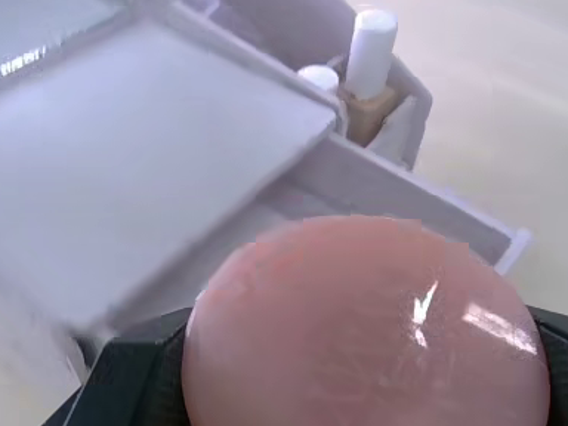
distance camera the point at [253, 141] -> 9.9 inches.
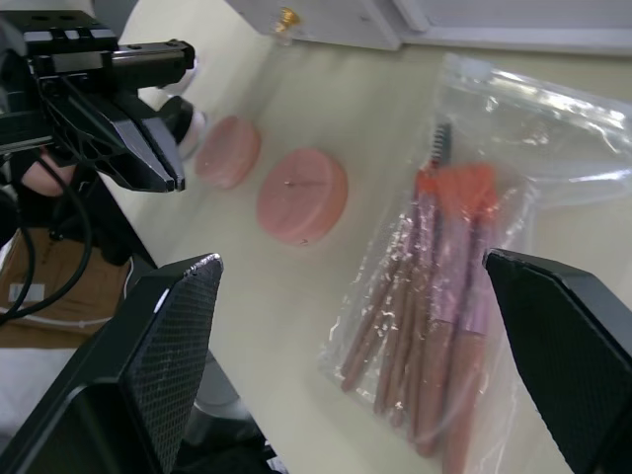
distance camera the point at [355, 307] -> 7.3 inches.
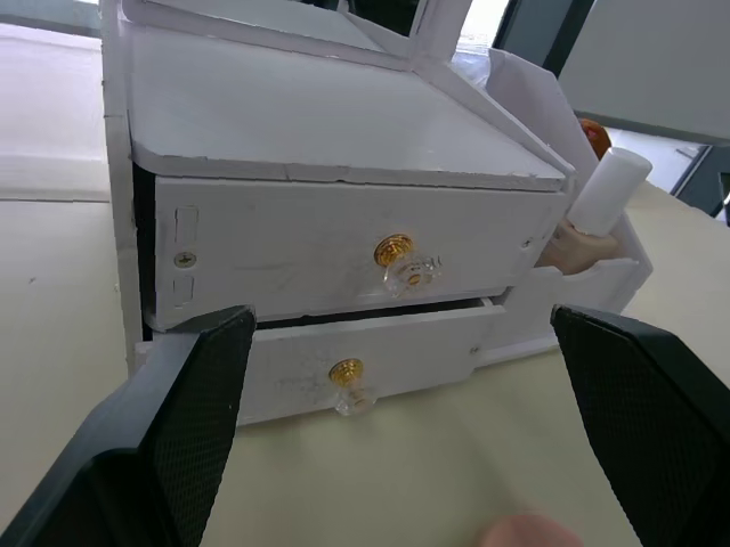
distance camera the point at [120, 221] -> 4.4 inches.
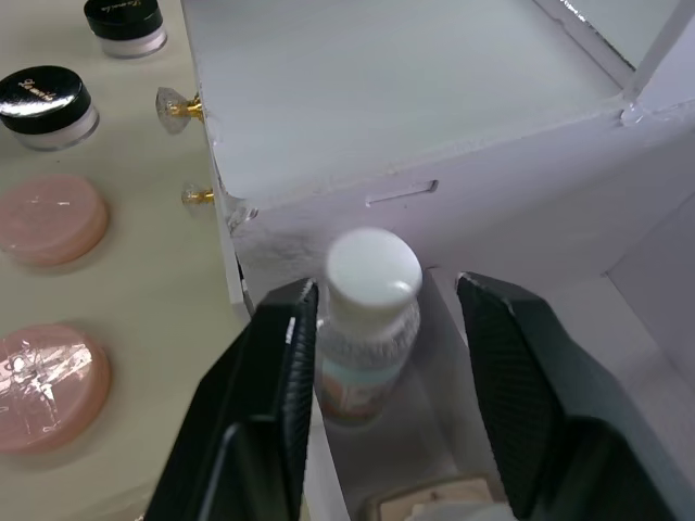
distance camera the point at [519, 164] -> 5.1 inches.
